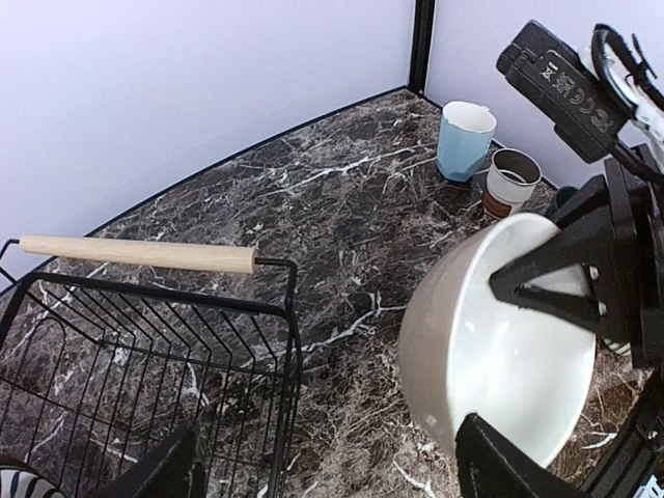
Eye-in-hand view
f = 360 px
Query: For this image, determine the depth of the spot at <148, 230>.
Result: Approximately 0.515 m
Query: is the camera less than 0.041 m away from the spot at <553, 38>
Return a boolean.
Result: False
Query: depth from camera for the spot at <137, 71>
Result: Approximately 0.427 m
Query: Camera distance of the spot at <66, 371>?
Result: Approximately 0.378 m
